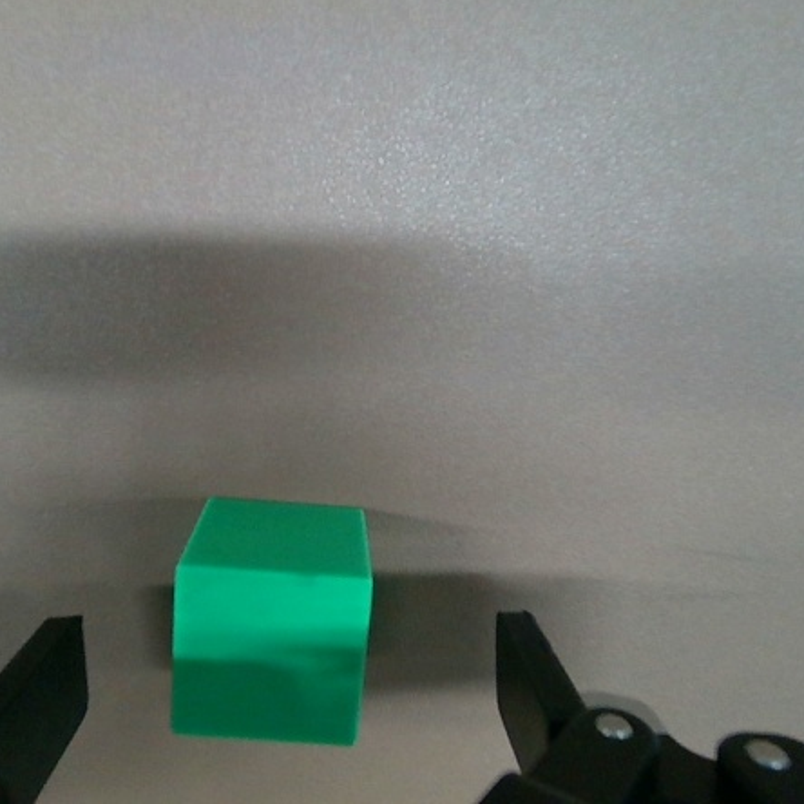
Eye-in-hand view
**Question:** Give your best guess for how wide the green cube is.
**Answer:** 3.5 centimeters.

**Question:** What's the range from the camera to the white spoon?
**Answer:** The camera can't see the white spoon from here.

